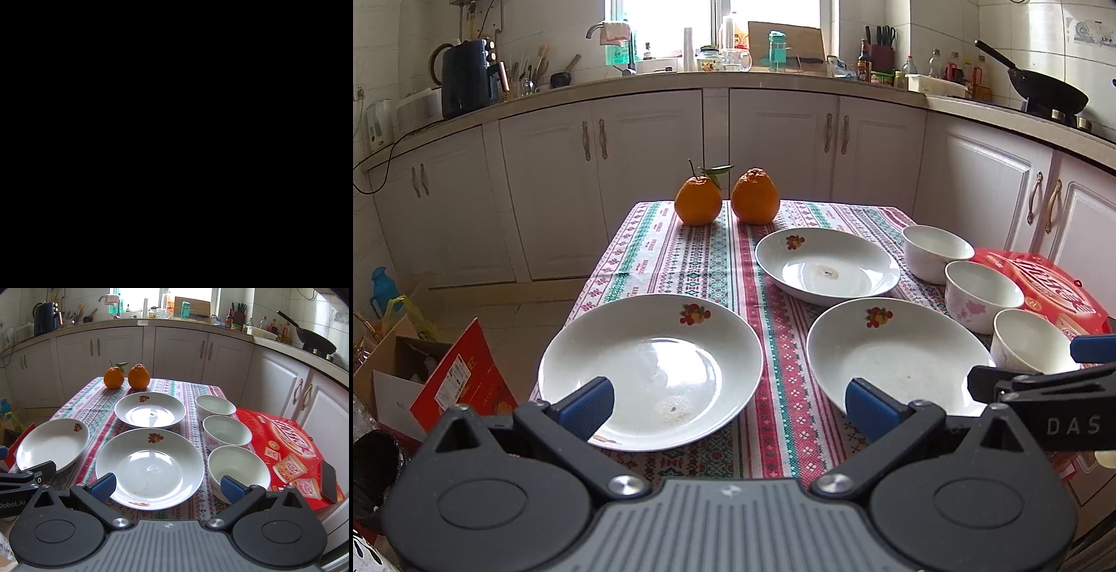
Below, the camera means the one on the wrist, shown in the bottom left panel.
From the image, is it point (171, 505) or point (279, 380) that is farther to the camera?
point (279, 380)

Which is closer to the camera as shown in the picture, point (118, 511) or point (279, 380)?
point (118, 511)

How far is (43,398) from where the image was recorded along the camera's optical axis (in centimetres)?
122.4

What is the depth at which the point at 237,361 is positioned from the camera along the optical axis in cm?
107.2

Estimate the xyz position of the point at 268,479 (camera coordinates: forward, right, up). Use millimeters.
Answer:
(219, 160, -67)

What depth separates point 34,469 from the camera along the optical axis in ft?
0.373

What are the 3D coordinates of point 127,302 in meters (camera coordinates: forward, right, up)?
(1.167, -0.410, 1.348)

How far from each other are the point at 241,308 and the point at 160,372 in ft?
3.502

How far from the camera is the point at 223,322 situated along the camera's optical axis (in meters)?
1.222

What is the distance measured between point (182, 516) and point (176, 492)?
0.132 feet

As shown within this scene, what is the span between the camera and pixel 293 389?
2.048 ft

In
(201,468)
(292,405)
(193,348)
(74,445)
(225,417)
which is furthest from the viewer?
(193,348)

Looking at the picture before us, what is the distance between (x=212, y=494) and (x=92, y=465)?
8.87 inches

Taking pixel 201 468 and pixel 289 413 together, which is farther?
pixel 289 413

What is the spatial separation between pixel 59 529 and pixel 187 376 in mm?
1249

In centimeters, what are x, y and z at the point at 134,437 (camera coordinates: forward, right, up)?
(32.1, -6.9, 0.0)

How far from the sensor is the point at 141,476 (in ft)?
0.877

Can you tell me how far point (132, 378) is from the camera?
0.527 m

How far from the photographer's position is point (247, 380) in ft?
3.758

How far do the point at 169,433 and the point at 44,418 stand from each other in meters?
1.632

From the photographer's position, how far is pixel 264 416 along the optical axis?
0.524 meters

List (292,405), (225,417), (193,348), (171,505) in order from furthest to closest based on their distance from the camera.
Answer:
(193,348) > (292,405) > (225,417) > (171,505)

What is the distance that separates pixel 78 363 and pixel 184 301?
3.321 feet
